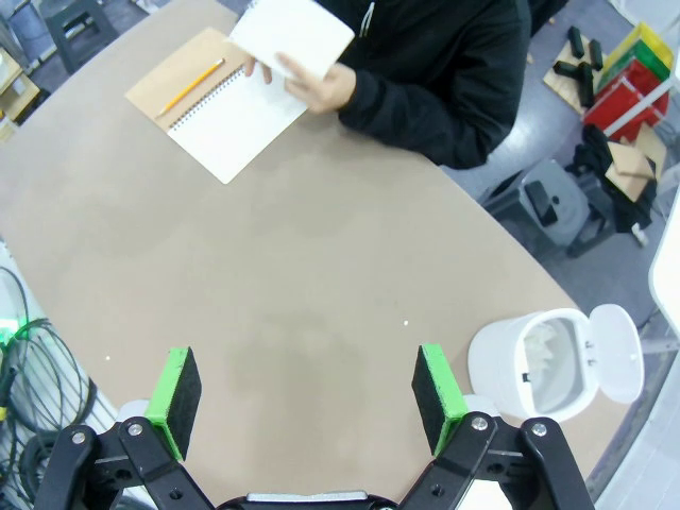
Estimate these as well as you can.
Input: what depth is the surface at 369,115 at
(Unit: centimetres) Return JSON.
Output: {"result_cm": 51.2}
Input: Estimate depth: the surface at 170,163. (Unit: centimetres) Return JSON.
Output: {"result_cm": 54.1}
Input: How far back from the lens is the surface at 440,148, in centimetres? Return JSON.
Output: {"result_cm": 56.1}
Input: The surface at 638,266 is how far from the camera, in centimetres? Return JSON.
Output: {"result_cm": 162.0}
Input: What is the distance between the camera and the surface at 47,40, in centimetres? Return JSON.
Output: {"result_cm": 151.9}
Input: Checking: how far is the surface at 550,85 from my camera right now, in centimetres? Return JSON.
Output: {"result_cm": 177.0}
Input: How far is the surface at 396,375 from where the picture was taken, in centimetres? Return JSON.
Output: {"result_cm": 50.7}
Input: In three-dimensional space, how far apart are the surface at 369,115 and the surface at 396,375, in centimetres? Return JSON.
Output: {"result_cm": 36.1}
